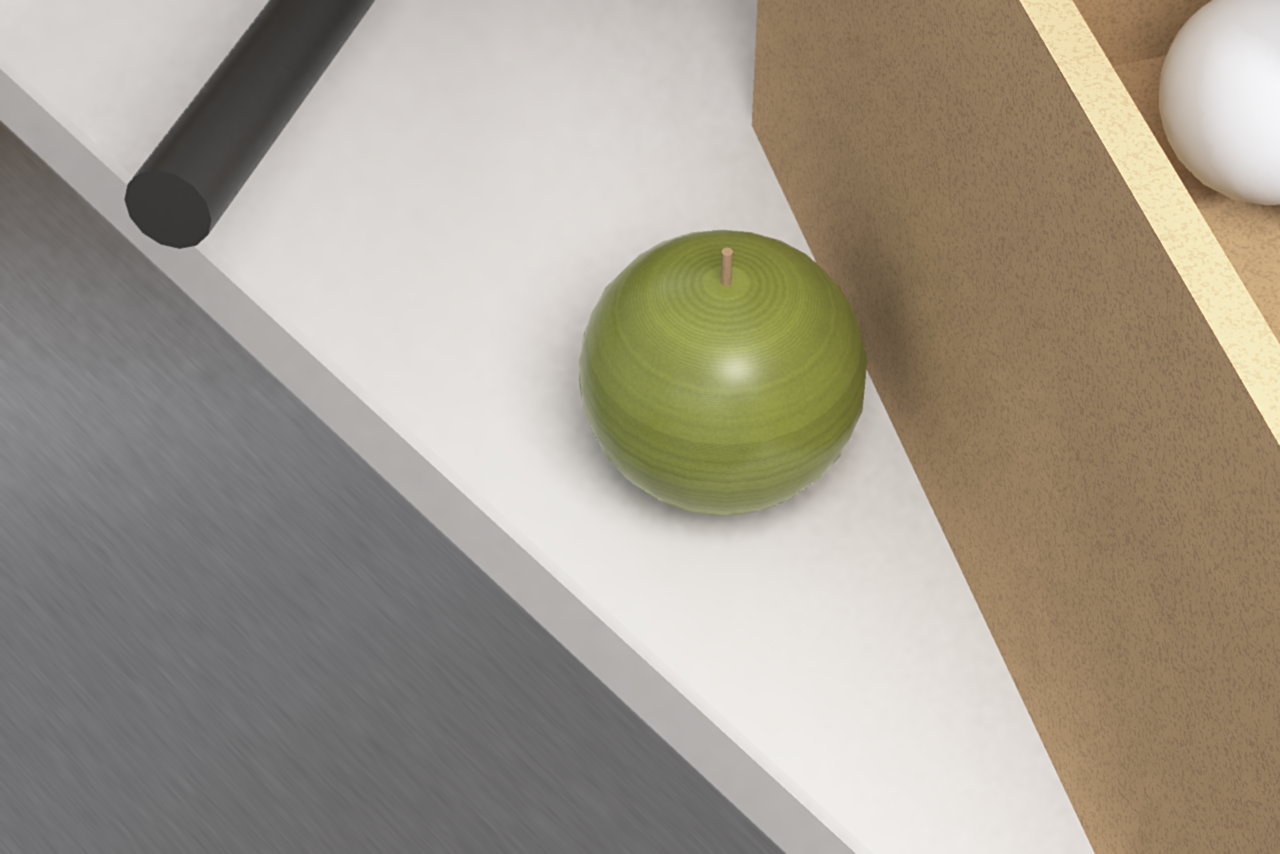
Question: Any idea how far point <554, 784> is from point <1168, 679>?
1: 45.4 centimetres
2: 21.2 centimetres
3: 208.3 centimetres
4: 97.3 centimetres
Answer: 4

Question: Depth of point <204, 185> from the viewer?
1: 63.5 centimetres
2: 99.6 centimetres
Answer: 1

Question: Depth of point <328, 39> from the viewer?
1: 103.9 centimetres
2: 234.3 centimetres
3: 156.0 centimetres
4: 69.2 centimetres
Answer: 4

Question: Report the depth value at point <554, 784>.
1: 148.4 centimetres
2: 265.5 centimetres
Answer: 1

Question: Which one's nearer, point <585, 284> or point <1036, 221>?
1: point <1036, 221>
2: point <585, 284>
Answer: 1

Question: i need the depth for point <1168, 679>
1: 114.2 centimetres
2: 53.5 centimetres
3: 25.0 centimetres
Answer: 2

Question: How far is point <1055, 474> from me, looking through this camera?
1: 57.2 centimetres
2: 33.4 centimetres
Answer: 1

